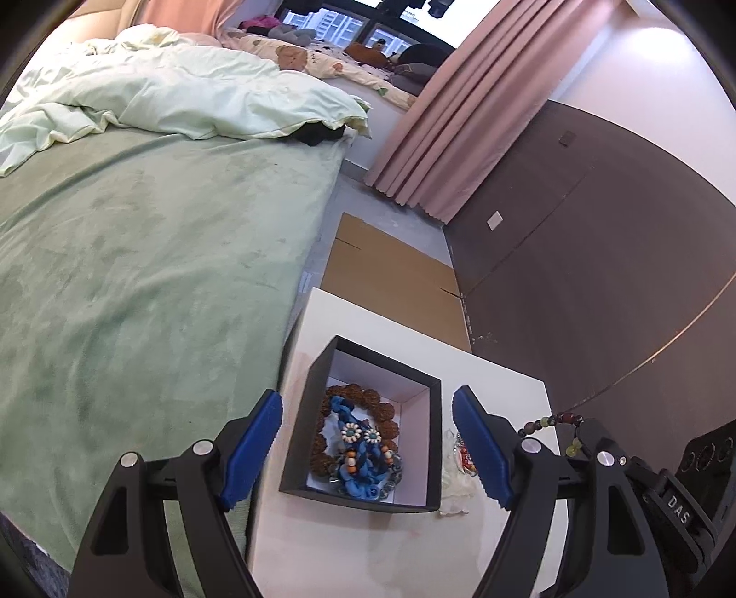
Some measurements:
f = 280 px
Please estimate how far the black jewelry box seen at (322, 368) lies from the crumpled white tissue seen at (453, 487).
7.4 in
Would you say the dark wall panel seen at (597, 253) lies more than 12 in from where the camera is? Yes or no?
yes
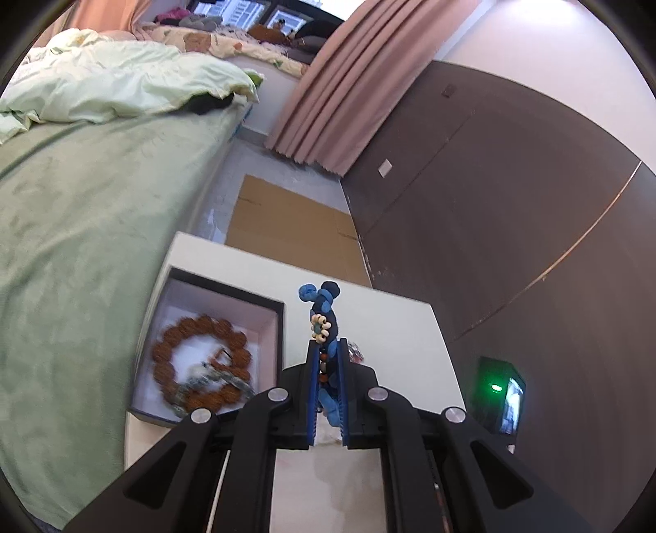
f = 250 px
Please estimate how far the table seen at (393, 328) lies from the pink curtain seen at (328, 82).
57.2 in
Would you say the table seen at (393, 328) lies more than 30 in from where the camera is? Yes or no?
no
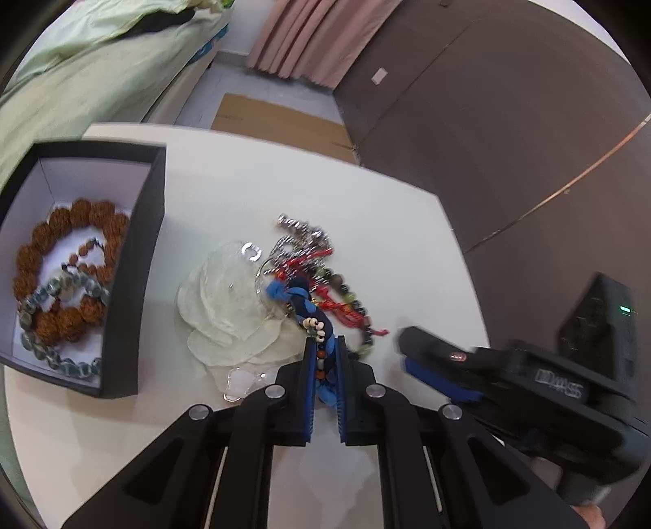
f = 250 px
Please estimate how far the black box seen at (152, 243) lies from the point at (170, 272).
0.8 in
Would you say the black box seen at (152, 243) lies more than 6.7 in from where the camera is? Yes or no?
no
